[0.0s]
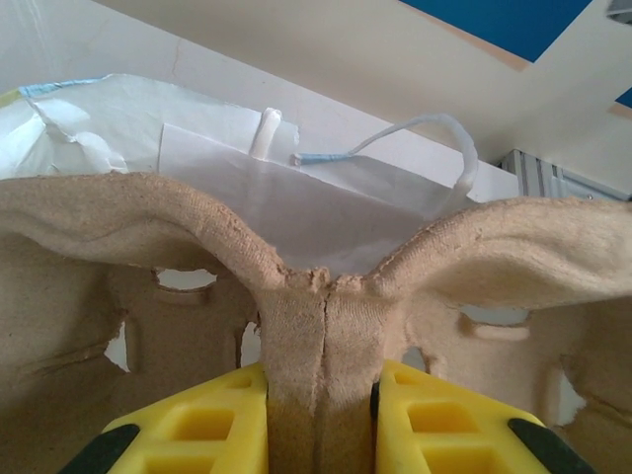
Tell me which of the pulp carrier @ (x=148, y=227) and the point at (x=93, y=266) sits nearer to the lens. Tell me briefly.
Looks like the pulp carrier @ (x=148, y=227).

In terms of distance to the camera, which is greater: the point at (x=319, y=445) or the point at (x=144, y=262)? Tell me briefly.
Looks like the point at (x=144, y=262).

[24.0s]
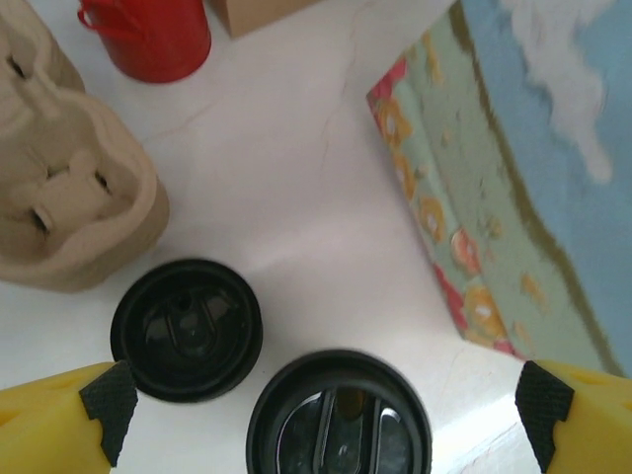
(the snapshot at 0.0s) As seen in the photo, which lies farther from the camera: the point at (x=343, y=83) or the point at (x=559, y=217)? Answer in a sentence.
It's the point at (x=343, y=83).

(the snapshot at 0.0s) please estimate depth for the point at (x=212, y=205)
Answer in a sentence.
Its depth is about 7.5cm.

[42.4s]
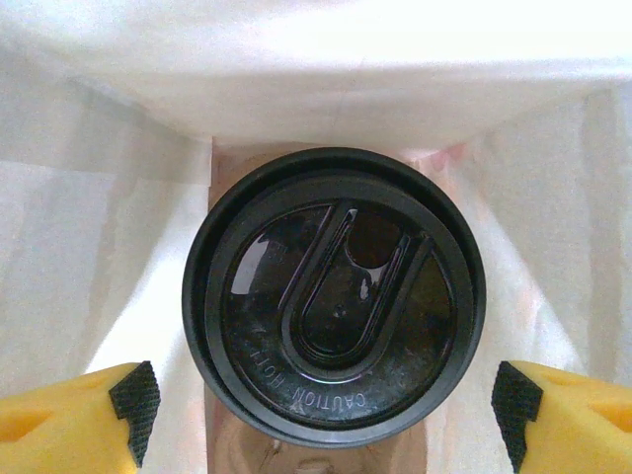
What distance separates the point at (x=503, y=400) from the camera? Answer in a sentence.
The point at (x=503, y=400) sits about 9.0cm away.

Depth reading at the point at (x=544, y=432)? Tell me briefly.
Roughly 7.4cm from the viewpoint.

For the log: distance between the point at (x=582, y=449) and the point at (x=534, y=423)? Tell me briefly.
Around 1.3cm.

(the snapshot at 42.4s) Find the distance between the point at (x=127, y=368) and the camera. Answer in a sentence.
The depth is 8.7cm.

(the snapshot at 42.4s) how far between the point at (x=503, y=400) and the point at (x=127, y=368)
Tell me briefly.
Somewhere around 8.7cm.

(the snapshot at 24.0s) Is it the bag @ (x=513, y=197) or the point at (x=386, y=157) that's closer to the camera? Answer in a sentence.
That would be the bag @ (x=513, y=197).

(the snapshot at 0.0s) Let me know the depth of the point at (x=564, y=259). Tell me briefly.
8.1cm or so.

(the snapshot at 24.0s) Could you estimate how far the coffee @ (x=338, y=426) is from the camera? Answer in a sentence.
It's 17.8cm away.

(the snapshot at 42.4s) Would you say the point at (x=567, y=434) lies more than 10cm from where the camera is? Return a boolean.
false

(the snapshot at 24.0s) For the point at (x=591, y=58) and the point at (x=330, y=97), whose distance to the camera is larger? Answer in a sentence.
The point at (x=330, y=97) is further.

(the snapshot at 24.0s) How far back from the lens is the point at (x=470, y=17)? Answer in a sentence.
I'd estimate 17.4cm.

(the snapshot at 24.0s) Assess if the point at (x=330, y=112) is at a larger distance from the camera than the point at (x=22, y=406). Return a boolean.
true

